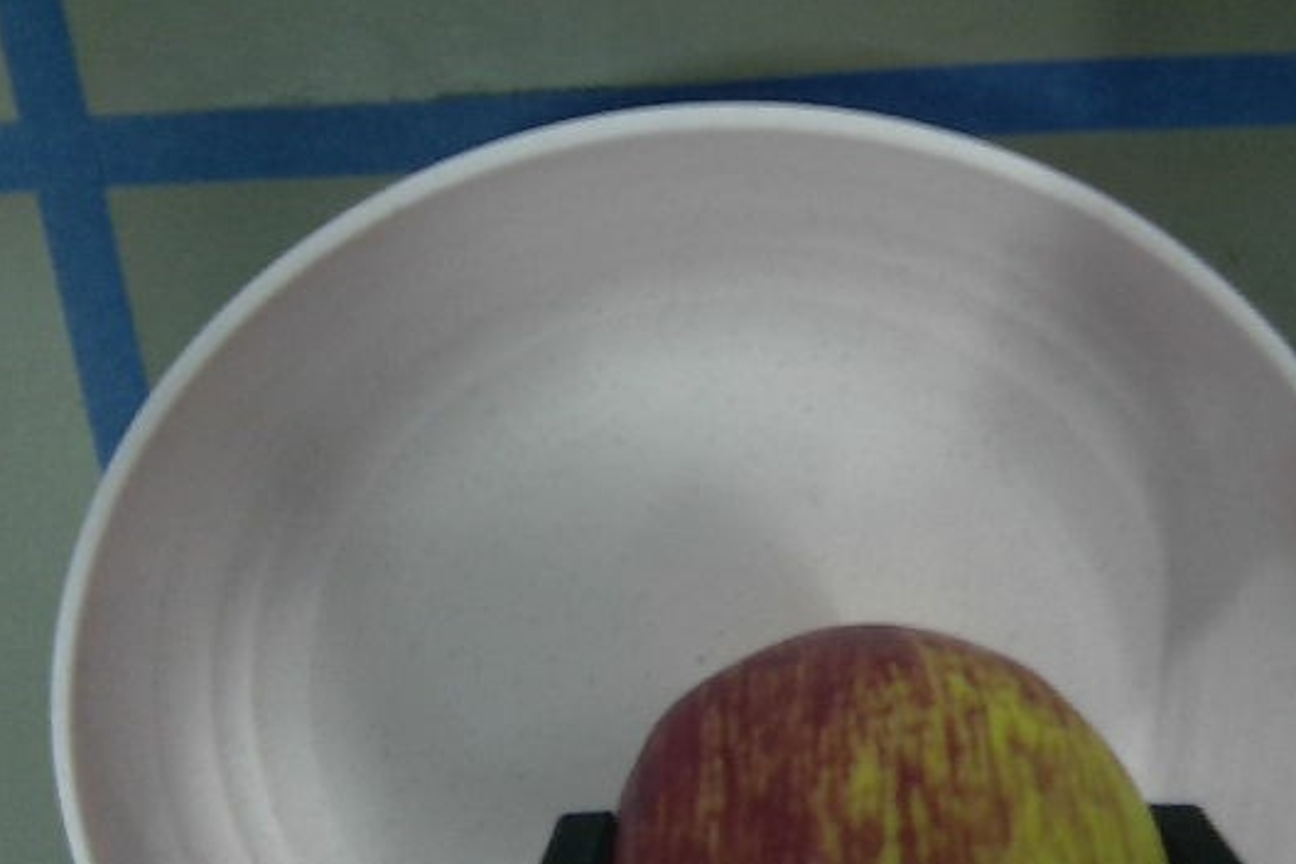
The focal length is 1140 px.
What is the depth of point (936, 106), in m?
0.148
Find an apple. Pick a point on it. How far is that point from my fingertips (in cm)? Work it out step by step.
Where the fingertips would meet: at (872, 860), depth ≈ 16.0 cm
Apple: at (879, 840), depth ≈ 11.1 cm
Forward = object depth - fingertip depth = 11.1 - 16.0 = -4.9 cm
Right of the fingertips ≈ -0.3 cm
Down from the fingertips ≈ -2.0 cm
Straight-line distance = √(forward² + right² + down²) = √((-4.9)² + (-0.3)² + (-2.0)²) = 5.3 cm
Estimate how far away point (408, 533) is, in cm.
15.7
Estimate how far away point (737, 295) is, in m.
0.147
